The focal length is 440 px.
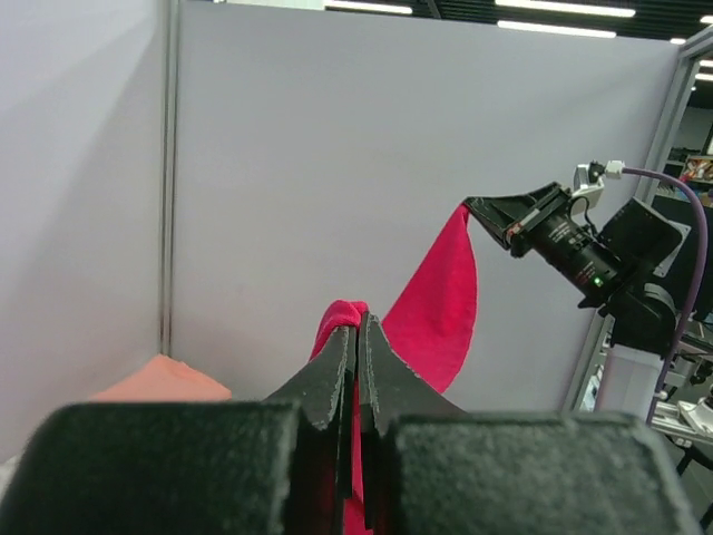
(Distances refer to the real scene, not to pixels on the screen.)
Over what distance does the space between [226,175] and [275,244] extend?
20.2 centimetres

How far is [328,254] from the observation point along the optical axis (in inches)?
39.90

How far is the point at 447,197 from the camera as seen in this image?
907 mm

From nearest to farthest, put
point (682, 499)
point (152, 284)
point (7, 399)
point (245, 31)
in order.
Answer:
1. point (682, 499)
2. point (7, 399)
3. point (245, 31)
4. point (152, 284)

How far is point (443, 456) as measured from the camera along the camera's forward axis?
0.03 meters

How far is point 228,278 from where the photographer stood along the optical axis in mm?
1105

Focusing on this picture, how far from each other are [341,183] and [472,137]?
0.961 feet

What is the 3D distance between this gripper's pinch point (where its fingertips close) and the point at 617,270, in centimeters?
45.9

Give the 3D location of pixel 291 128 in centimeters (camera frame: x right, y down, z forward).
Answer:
(-15.8, -31.2, 96.6)

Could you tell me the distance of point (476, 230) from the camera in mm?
886

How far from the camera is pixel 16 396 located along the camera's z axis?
82.4cm

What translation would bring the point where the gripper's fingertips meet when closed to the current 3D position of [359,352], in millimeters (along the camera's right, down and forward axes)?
(1, 2, -41)

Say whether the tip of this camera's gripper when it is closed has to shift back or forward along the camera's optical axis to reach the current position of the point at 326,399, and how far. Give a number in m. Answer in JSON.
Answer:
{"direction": "back", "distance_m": 0.072}

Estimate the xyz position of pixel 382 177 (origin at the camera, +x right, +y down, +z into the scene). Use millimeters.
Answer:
(43, -196, 935)

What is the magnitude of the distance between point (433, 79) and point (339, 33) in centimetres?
21.9

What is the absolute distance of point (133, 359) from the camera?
1.11 metres

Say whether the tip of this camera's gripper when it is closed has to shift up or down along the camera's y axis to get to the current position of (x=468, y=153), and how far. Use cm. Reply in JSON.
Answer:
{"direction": "up", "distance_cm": 25.2}

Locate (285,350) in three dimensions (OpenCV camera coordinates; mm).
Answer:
(-195, 206, 1108)

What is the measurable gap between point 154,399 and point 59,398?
192 millimetres

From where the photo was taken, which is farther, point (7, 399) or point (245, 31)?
point (245, 31)

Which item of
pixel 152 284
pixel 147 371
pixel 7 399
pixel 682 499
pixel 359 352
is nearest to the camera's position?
pixel 682 499

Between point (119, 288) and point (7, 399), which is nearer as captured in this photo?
point (7, 399)

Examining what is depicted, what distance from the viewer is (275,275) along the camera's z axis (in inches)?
41.95

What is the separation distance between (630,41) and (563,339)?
562 millimetres

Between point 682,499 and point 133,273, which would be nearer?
point 682,499

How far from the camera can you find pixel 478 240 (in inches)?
34.97

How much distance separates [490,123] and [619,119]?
0.23 metres
